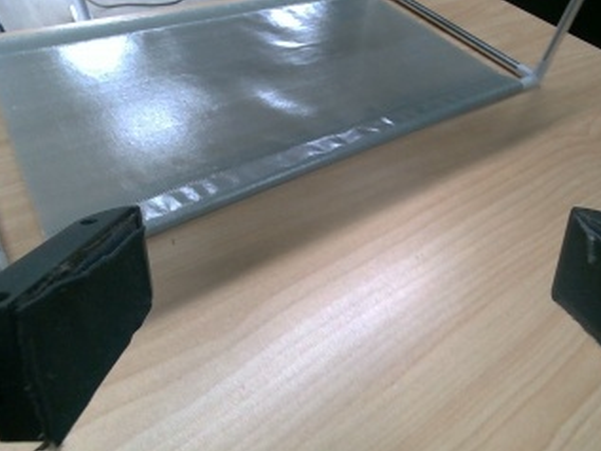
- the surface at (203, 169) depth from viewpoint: 11.6 in
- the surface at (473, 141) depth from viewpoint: 13.3 in
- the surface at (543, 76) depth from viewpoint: 16.0 in
